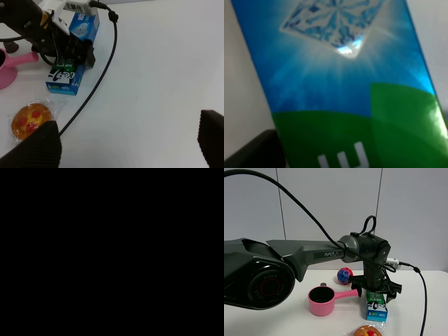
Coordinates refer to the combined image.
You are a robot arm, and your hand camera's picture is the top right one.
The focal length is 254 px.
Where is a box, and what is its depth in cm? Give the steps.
Location: (345, 81)
Endpoints: (267, 102), (421, 50)
Apparent size = √((421 − 267)² + (102 − 50)²) = 163 px
True size ≈ 5.3 cm
Distance from the camera = focal length × true size / apparent size = 254 × 5.3 / 163 = 8.3 cm
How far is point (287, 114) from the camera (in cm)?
8.3
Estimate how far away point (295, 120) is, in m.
0.083
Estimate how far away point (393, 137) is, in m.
0.084
